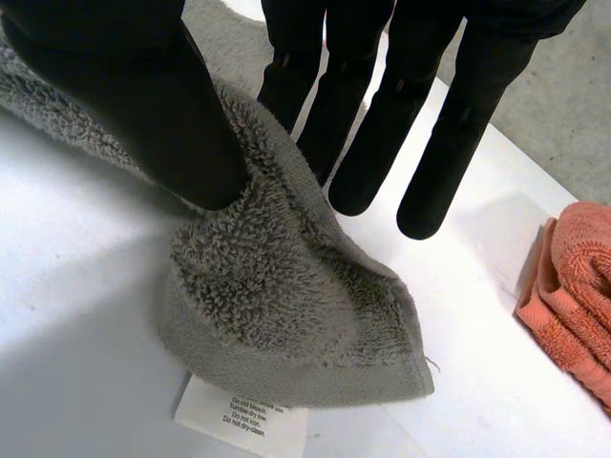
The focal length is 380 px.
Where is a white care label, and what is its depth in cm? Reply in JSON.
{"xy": [241, 413], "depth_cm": 13.3}
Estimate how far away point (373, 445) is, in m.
0.147
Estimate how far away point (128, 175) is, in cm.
16.8
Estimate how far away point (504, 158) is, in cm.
46.7
